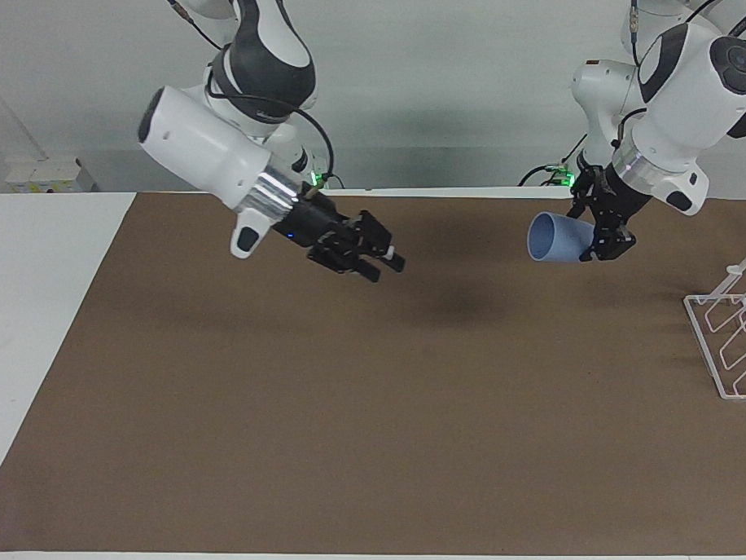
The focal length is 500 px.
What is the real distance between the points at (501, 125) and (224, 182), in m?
1.428
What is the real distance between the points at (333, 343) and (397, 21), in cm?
105.2
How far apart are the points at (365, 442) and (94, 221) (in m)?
0.850
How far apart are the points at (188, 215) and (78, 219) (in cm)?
25.1
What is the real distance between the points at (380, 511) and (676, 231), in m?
0.907
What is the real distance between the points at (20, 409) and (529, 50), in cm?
160.0
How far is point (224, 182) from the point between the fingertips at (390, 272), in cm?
25.7
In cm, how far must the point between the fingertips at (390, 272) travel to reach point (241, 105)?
29.0
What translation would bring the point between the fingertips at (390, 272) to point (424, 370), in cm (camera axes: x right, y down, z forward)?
4.5, 17.9, 23.0
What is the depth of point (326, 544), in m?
0.785
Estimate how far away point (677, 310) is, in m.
1.049
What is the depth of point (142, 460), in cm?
85.7
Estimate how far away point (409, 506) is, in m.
0.823
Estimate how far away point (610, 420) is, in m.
0.915
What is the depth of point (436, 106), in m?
1.757
